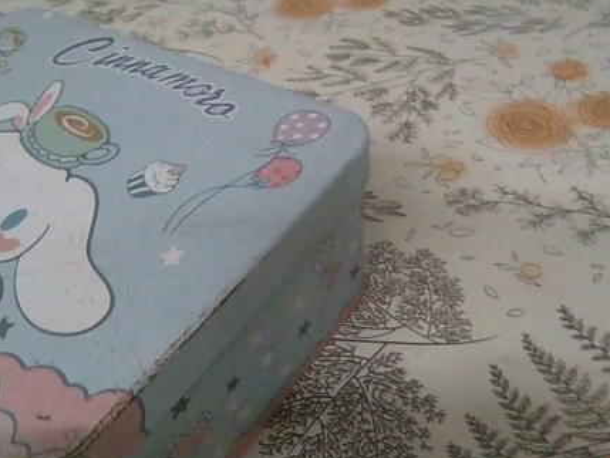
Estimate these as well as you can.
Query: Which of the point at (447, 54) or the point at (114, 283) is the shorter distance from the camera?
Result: point at (114, 283)
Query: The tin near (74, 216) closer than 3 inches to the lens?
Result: no
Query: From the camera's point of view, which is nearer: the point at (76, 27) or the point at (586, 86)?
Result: point at (76, 27)
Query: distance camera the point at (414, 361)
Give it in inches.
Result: 7.5
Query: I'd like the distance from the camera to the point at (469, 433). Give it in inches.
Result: 6.8
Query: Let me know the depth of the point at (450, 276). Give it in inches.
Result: 8.5
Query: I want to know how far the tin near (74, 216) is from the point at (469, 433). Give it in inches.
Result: 5.3
